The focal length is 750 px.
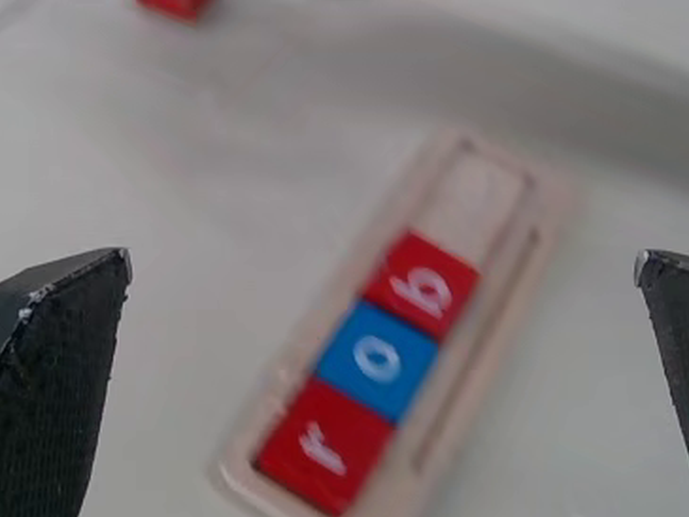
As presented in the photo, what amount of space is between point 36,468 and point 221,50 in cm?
25.0

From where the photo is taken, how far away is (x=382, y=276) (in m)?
0.252

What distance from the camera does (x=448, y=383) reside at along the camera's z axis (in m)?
0.238

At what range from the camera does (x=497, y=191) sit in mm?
280

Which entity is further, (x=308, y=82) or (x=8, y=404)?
(x=308, y=82)

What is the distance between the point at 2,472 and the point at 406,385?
17.7cm

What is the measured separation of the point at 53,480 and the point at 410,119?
0.776 feet

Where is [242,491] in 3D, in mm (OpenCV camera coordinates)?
(-29, 66, 212)

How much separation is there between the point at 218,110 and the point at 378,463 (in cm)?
14.3

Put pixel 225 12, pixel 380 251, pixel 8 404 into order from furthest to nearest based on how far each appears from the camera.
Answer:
1. pixel 225 12
2. pixel 380 251
3. pixel 8 404

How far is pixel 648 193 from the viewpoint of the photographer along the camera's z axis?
0.957ft

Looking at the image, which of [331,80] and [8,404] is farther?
[331,80]

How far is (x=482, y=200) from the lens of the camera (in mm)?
277

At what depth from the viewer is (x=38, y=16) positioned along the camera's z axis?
0.294m

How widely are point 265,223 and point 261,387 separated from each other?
0.194 ft

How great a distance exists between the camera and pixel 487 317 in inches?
9.93

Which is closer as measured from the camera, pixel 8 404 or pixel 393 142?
pixel 8 404

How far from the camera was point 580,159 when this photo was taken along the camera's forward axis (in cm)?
29.6

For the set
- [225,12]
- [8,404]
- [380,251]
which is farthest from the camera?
[225,12]

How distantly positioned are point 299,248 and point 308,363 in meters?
0.041

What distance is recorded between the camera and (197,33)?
0.987ft

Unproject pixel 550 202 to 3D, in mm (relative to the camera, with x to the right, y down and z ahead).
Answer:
(77, -21, 281)

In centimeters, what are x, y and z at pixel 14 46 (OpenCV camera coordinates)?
(-13.0, -8.4, 28.4)
